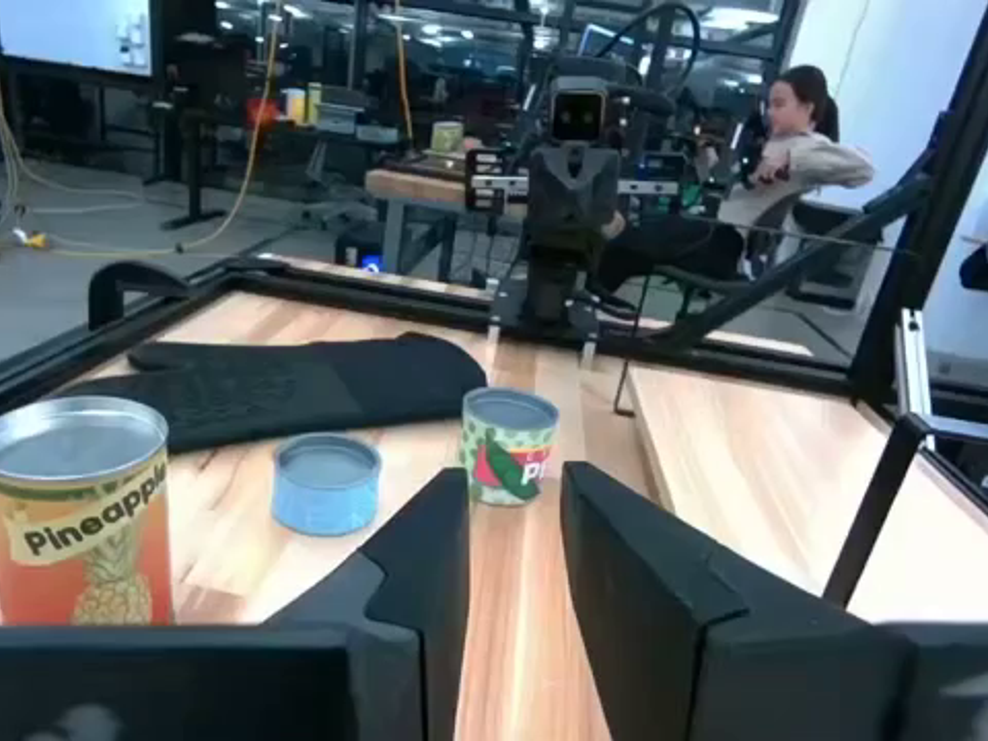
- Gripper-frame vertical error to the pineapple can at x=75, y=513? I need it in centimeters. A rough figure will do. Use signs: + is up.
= -7
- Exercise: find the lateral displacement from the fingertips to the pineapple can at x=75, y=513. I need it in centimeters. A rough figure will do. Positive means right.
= -15
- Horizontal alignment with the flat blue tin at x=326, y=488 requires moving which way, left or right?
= left
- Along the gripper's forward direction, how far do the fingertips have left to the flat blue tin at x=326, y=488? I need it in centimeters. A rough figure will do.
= 23
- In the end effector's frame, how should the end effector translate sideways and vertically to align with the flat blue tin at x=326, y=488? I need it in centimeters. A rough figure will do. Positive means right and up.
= -8, -13
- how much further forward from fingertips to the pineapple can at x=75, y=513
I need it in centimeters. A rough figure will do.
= 11
